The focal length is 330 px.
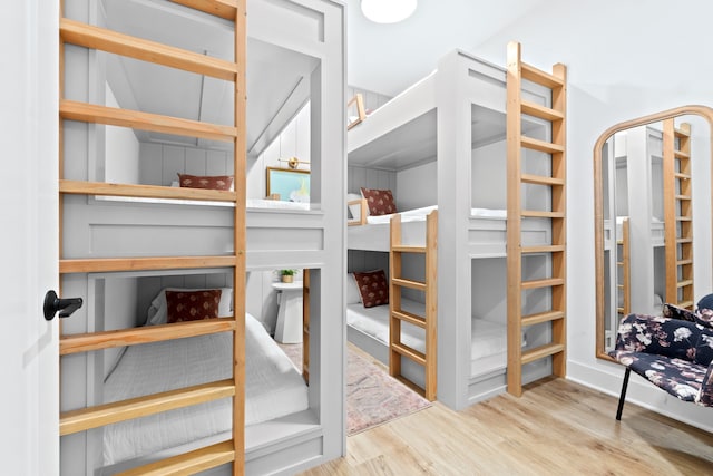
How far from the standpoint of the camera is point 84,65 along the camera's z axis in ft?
3.57

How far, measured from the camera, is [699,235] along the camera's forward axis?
5.93 feet

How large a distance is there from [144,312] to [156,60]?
2.72m

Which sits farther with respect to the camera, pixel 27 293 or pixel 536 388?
pixel 536 388

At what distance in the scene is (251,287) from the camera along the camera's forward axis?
3613 millimetres

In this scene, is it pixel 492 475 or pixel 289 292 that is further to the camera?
pixel 289 292

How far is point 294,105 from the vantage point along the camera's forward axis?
89.1 inches

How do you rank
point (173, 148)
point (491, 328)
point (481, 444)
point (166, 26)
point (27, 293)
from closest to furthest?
point (27, 293), point (166, 26), point (481, 444), point (491, 328), point (173, 148)

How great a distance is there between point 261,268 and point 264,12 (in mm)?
1134

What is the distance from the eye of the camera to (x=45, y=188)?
78 centimetres

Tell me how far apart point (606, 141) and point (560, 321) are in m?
1.33

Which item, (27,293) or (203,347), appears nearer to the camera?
(27,293)

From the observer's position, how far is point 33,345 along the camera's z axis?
2.28 feet

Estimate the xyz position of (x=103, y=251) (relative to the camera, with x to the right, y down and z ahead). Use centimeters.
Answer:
(-86, 5, 110)

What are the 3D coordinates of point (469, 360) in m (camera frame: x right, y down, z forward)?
(0.73, 0.79, 2.11)

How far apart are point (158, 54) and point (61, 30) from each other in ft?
0.83

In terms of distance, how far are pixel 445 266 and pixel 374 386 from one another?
3.33 ft

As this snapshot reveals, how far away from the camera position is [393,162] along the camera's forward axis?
4.05 meters

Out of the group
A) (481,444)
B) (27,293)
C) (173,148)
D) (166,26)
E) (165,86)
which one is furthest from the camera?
(173,148)

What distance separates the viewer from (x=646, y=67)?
6.68 feet

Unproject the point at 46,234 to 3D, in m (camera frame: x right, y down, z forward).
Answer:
(-0.75, -0.01, 0.79)

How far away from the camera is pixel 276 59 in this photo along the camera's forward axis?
1650mm

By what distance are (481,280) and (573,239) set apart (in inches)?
35.0
